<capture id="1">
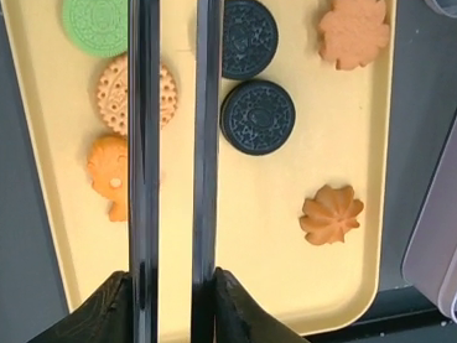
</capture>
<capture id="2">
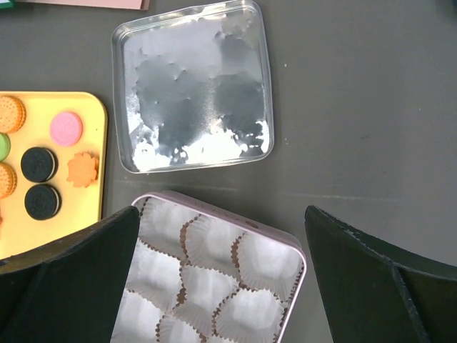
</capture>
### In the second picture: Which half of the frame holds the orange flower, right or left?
left

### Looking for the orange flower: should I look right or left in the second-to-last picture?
right

